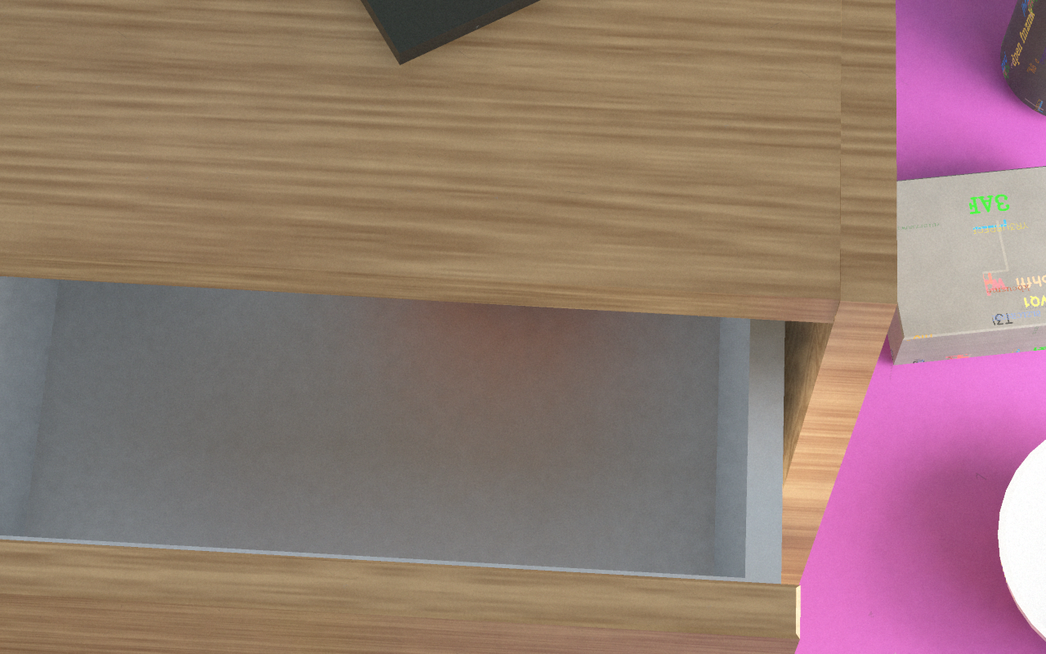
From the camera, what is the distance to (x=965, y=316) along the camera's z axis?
1.124 m

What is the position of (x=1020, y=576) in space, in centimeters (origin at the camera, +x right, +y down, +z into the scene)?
(20.4, 10.2, 108.6)

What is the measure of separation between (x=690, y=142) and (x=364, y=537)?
155 millimetres

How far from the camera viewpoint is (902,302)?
112.6cm

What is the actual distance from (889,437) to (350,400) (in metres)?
0.480

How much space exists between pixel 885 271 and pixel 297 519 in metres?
0.185

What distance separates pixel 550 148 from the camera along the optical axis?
58.6 cm

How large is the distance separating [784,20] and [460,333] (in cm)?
14.8

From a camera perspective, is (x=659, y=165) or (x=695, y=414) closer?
(x=659, y=165)

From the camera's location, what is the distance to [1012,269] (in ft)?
3.720

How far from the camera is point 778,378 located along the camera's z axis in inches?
23.76

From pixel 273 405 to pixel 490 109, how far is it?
5.49 inches

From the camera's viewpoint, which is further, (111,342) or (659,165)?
(111,342)

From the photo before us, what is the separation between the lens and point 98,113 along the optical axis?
58.8 centimetres

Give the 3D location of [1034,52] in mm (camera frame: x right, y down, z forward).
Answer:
(224, -120, 1159)

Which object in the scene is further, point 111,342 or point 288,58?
point 111,342

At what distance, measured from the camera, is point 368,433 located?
693 millimetres

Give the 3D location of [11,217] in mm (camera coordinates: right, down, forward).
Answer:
(-112, -24, 577)

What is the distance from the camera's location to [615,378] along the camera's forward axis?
2.301 ft

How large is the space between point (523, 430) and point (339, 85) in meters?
0.137

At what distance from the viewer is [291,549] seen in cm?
68.0
